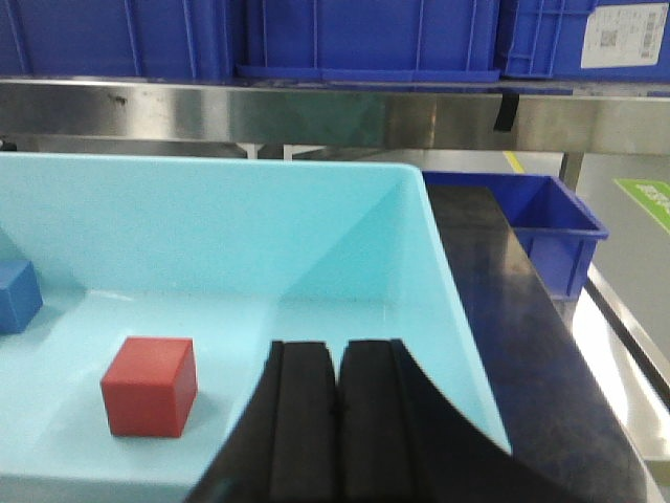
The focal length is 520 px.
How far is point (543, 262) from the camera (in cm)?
110.0
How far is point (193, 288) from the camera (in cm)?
37.2
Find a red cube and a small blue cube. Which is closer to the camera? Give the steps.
Red cube: at (150, 385), depth ≈ 23.9 cm
Small blue cube: at (19, 288), depth ≈ 32.8 cm
Comparison: 23.9 < 32.8
Closer to the camera: red cube
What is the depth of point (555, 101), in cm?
53.3
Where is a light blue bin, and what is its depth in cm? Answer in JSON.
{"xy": [236, 256], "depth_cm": 36.1}
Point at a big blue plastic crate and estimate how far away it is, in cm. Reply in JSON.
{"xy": [559, 233], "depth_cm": 106.1}
